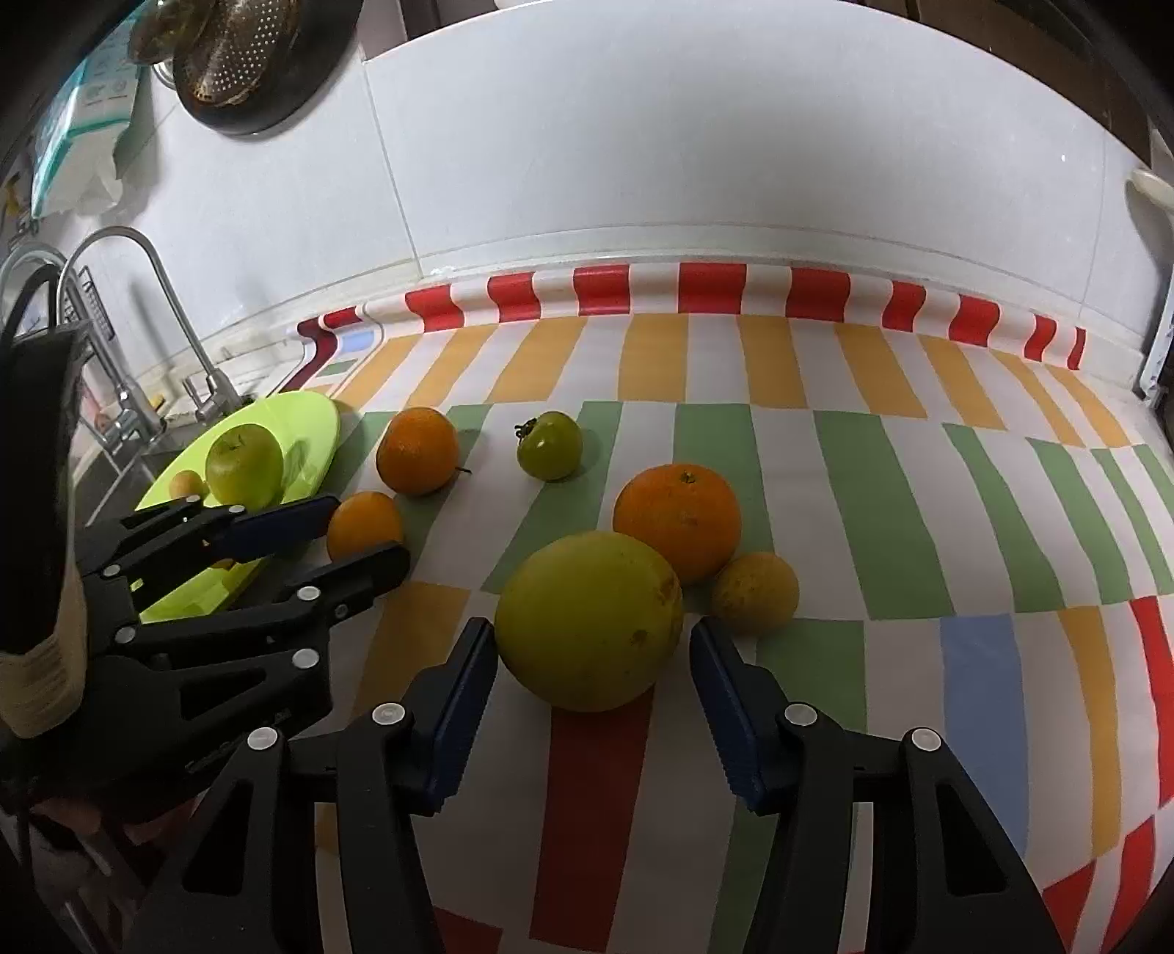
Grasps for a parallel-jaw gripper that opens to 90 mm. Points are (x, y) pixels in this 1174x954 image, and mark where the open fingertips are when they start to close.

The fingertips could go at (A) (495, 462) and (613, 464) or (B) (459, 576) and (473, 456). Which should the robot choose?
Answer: A

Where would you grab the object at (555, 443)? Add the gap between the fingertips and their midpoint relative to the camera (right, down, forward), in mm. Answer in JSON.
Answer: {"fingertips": [[496, 465], [611, 450]], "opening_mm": 51, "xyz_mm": [-18, -21, 196]}

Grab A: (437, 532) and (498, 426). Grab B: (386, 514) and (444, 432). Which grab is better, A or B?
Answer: B

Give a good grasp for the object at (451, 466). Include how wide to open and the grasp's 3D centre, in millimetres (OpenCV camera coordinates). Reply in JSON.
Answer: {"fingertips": [[369, 503], [484, 440]], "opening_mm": 62, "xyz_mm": [-77, -16, 199]}

